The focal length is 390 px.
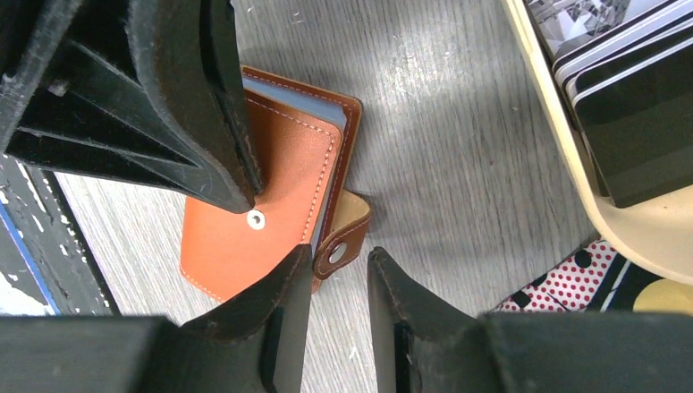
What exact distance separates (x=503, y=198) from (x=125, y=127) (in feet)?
0.448

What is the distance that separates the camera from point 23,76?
0.075 m

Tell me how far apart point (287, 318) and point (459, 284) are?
0.115 meters

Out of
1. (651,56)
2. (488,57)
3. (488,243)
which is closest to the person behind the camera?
(651,56)

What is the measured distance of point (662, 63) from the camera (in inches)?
3.95

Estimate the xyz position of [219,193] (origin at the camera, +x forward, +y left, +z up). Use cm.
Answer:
(14.1, 4.6, 0.1)

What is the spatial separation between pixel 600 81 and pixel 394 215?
0.093 m

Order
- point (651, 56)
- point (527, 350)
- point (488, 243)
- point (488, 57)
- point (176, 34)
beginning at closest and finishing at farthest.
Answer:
point (527, 350)
point (176, 34)
point (651, 56)
point (488, 57)
point (488, 243)

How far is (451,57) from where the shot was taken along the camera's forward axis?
14.6cm

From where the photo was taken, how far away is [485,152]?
153 mm

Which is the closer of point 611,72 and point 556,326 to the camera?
point 556,326

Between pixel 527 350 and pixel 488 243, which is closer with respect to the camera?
pixel 527 350

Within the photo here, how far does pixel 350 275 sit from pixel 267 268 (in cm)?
4.6

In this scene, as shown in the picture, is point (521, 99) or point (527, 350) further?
point (521, 99)

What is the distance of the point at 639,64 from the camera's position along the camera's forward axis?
101 mm

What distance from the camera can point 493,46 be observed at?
140 millimetres

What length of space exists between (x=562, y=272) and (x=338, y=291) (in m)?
0.104

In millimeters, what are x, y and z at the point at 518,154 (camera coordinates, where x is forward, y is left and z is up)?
(149, -66, 16)

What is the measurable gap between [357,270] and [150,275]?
0.474 ft

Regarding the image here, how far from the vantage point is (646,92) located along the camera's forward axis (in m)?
0.106

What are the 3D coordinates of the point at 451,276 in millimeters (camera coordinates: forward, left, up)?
(176, -48, -36)

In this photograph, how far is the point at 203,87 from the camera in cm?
9.8

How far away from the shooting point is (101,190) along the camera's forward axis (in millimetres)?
236
